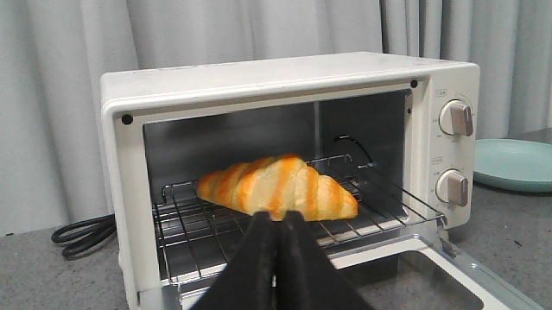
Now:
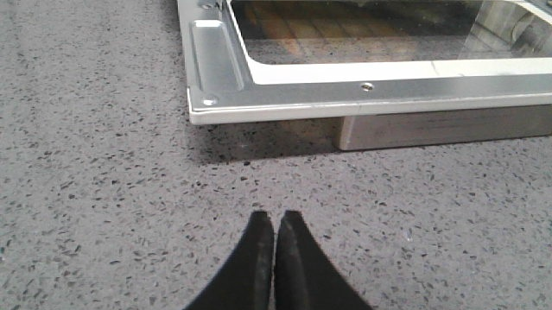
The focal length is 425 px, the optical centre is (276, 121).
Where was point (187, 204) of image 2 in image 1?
out of view
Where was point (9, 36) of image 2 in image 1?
out of view
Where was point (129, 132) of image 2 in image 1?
out of view
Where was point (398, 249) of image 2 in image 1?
out of view
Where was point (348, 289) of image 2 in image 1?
on the gripper
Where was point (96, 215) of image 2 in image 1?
out of view
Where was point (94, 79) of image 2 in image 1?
out of view
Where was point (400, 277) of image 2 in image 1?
out of view
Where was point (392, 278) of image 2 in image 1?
out of view
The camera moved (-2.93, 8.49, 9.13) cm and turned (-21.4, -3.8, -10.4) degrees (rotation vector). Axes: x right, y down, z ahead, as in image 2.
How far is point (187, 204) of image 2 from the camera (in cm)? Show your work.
Same point in image 1: out of view, so can't triangulate
Estimated depth ≈ 18.4 cm
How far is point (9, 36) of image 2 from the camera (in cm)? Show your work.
Same point in image 1: out of view, so can't triangulate
Estimated depth ≈ 29.7 cm
